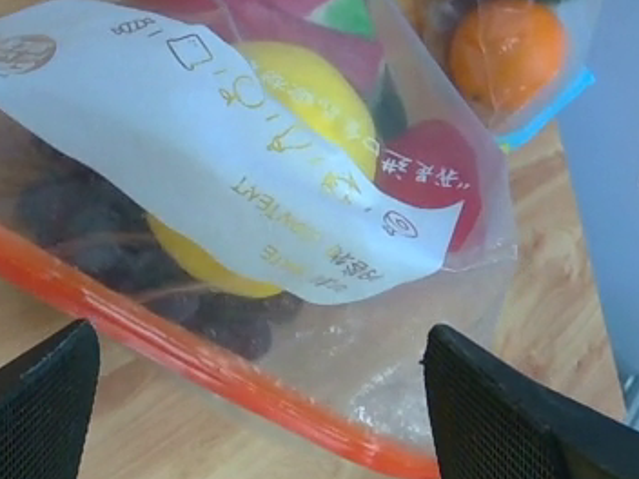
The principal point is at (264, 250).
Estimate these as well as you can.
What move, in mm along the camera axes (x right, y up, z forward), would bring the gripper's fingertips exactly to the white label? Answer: [-27, 56, 13]
